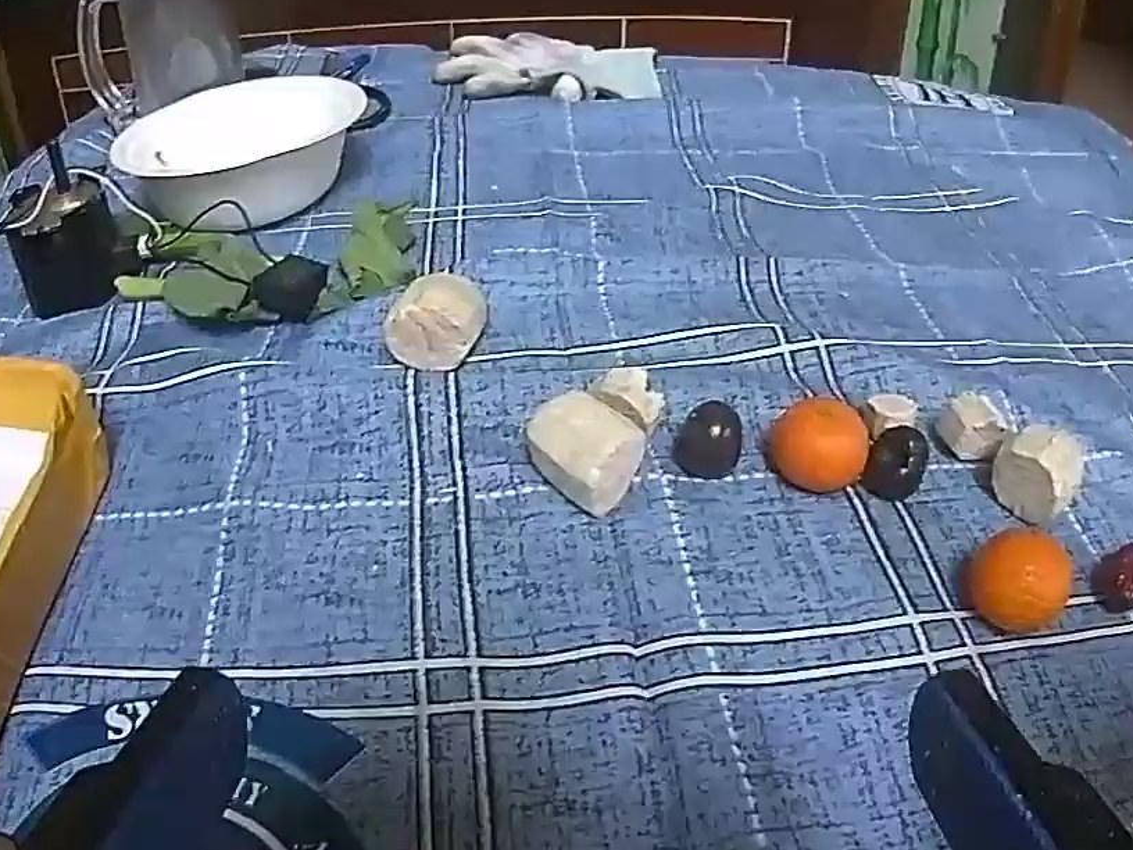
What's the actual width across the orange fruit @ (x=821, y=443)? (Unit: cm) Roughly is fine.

4 centimetres or so.

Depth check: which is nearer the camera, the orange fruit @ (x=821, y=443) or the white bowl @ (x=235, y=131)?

The orange fruit is closest.

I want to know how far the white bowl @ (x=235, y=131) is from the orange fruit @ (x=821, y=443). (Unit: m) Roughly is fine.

I get 0.40 metres.

